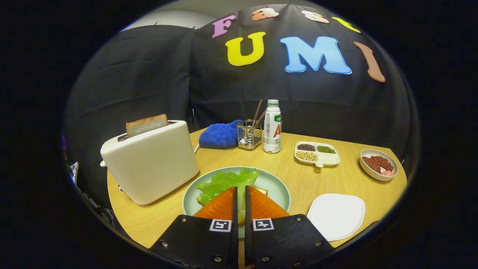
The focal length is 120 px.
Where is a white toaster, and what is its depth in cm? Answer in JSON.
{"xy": [153, 162], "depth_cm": 19.0}
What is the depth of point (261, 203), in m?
0.098
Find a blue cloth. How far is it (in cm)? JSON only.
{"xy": [220, 135], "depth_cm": 47.2}
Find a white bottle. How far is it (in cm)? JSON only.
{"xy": [273, 127], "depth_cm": 39.0}
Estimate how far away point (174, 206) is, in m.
0.190
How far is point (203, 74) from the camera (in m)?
0.808
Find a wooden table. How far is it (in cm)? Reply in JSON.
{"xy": [336, 179], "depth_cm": 23.9}
